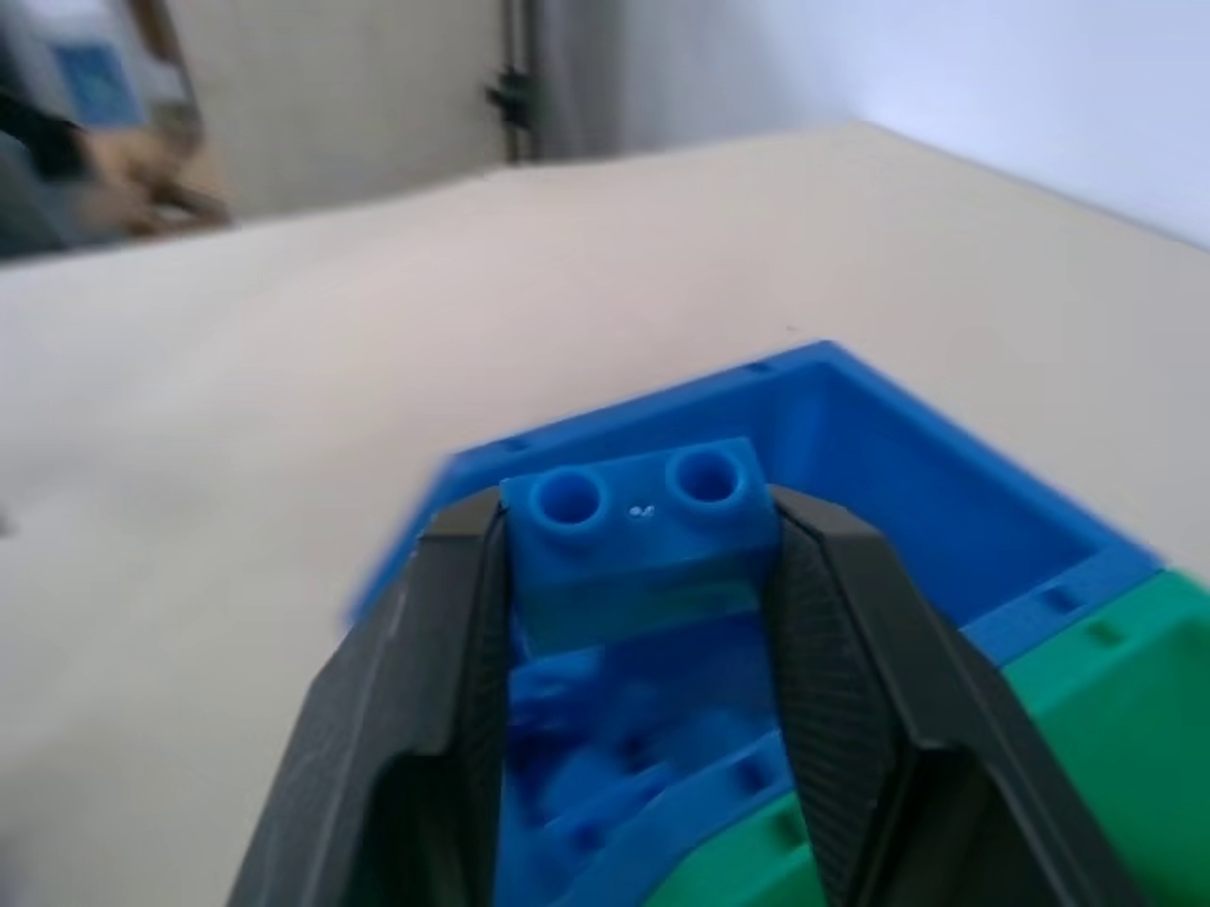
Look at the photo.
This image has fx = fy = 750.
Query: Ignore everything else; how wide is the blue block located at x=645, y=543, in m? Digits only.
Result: 0.022
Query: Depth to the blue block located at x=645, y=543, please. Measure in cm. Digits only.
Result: 8.7
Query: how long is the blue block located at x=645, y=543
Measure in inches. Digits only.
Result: 1.2
